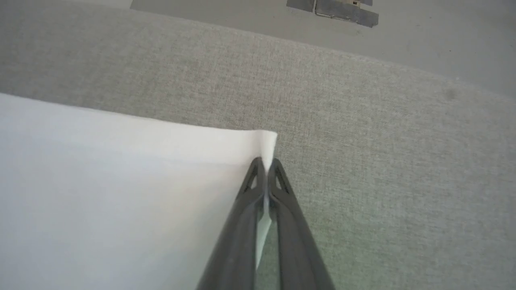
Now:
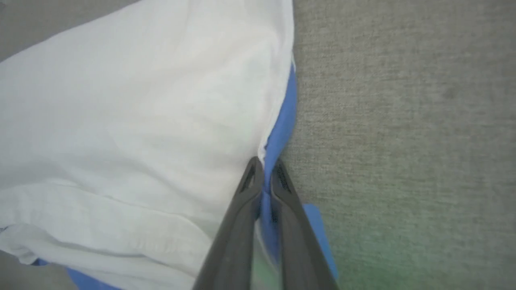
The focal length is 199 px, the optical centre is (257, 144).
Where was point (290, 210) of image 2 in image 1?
on the gripper
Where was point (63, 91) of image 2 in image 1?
out of view
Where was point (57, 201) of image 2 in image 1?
out of view
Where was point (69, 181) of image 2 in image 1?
out of view
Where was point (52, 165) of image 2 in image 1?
out of view
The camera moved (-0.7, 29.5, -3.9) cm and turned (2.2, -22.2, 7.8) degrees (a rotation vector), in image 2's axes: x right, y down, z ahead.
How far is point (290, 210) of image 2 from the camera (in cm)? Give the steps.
Match in image 1: it moves with the camera, so can't triangulate
Estimated depth ≈ 7.1 cm
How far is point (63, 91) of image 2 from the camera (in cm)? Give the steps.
Match in image 1: out of view, so can't triangulate
Estimated depth ≈ 16.5 cm
